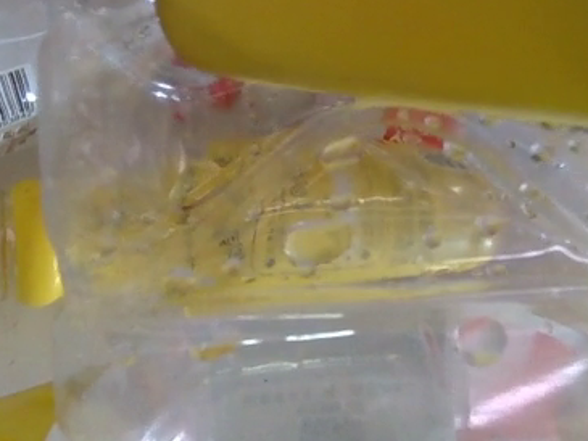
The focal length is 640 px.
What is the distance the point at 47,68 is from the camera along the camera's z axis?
206mm

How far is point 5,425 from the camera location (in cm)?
7.8

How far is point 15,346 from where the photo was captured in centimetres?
22.3

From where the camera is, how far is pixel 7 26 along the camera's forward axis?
192mm

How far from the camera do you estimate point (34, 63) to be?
199 millimetres
